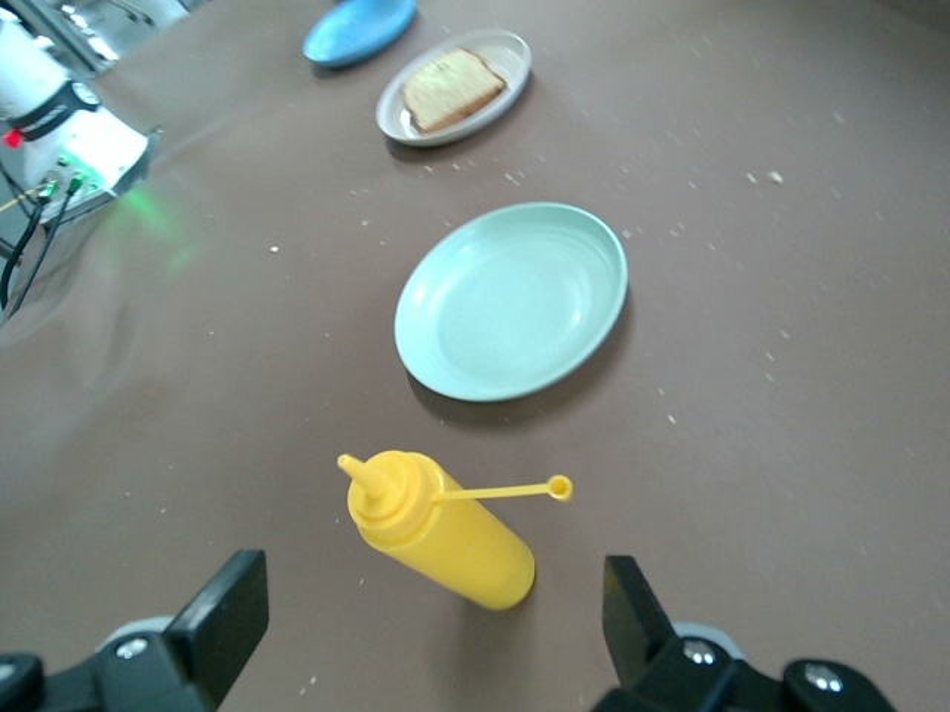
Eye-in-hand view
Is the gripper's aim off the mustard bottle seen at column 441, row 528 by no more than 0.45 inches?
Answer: No
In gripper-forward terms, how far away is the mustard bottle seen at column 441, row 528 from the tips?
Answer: About 9.2 centimeters.
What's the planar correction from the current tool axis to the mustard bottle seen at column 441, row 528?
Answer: Left: 0.5 centimeters; down: 2.7 centimeters.
